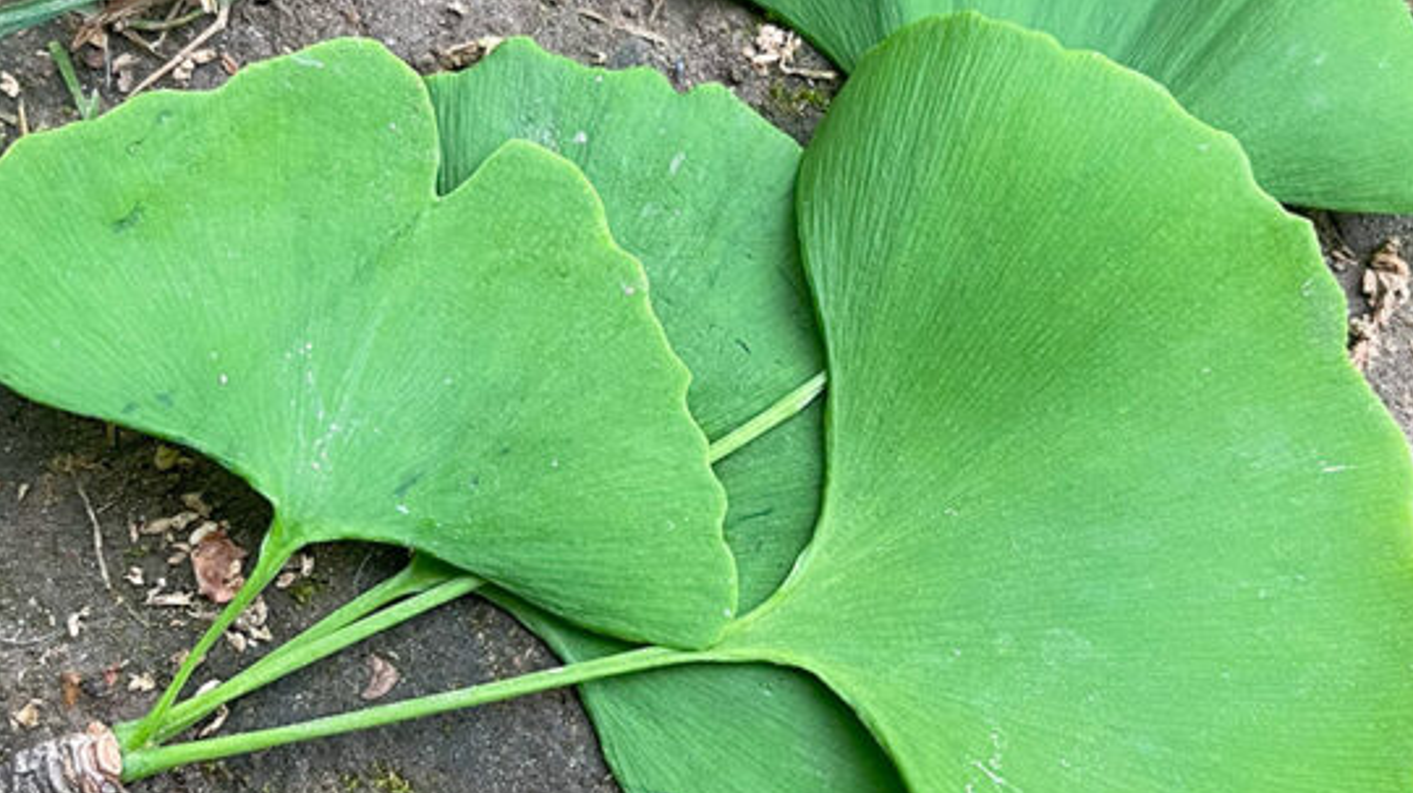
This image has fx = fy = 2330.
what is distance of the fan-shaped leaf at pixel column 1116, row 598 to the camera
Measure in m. Approximately 0.156 m.
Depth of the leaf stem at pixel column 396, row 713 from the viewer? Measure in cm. It's about 15.6 cm away.
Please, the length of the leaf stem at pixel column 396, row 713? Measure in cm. Maybe 4.0 cm.
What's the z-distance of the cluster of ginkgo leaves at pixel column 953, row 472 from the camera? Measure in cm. The camera is 15.8 cm from the cluster of ginkgo leaves at pixel column 953, row 472.
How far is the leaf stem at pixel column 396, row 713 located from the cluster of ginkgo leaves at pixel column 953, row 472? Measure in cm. Just about 4.1 cm.
